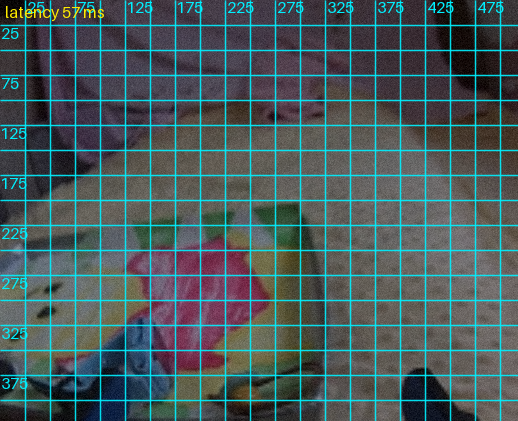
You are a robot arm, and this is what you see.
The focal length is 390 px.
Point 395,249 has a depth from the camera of 13.4 in.
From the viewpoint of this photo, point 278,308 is 11.5 in away.
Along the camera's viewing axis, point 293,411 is 6.2 in out.
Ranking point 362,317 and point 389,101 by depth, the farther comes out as point 389,101.
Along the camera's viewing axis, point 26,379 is 8.4 in out.
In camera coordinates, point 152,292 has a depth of 13.3 in.
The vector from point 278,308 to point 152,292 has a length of 4.8 in.
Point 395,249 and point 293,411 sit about 8.7 in from each other.
